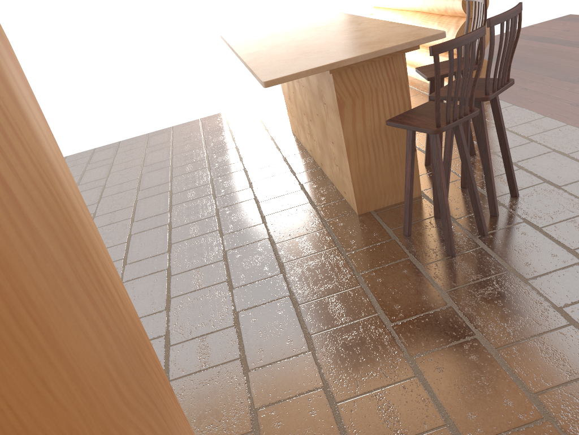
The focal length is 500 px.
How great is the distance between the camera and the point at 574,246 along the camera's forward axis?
3.00 metres

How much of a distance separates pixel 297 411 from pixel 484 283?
4.31 feet

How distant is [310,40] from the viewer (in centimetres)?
398

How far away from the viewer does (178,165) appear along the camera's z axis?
19.7 feet

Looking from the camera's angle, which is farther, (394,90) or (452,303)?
(394,90)

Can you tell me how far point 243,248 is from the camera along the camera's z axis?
3884mm

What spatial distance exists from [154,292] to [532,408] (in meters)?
2.51

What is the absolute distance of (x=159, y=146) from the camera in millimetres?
6905

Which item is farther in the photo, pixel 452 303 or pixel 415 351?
pixel 452 303

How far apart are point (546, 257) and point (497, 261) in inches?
10.7

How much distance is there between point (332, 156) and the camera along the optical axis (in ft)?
13.9

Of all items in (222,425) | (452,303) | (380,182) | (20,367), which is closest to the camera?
(20,367)

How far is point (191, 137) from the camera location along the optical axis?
22.8ft

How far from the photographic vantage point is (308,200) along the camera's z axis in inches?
172

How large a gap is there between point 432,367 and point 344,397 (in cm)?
46

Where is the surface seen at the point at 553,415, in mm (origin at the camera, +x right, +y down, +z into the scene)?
(1092, 816, 2072)

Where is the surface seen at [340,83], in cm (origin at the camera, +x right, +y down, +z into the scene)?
(35, -93, 347)

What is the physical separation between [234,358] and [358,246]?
1.22m

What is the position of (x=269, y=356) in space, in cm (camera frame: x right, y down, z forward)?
(-11, 76, 276)

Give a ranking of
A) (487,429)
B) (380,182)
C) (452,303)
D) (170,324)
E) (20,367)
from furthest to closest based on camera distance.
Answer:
1. (380,182)
2. (170,324)
3. (452,303)
4. (487,429)
5. (20,367)

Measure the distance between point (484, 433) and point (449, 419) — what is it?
5.9 inches

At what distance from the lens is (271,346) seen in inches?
111

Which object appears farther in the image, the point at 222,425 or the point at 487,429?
the point at 222,425
